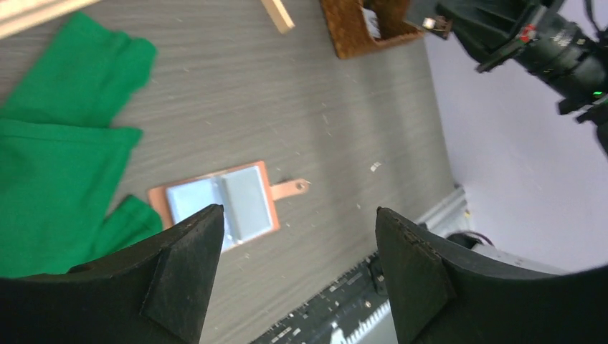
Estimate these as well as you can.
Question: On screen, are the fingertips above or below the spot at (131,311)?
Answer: above

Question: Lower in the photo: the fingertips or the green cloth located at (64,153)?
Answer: the fingertips

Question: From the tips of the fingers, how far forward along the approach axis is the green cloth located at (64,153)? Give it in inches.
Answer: 4.4

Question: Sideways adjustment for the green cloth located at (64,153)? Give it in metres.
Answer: left: 0.217

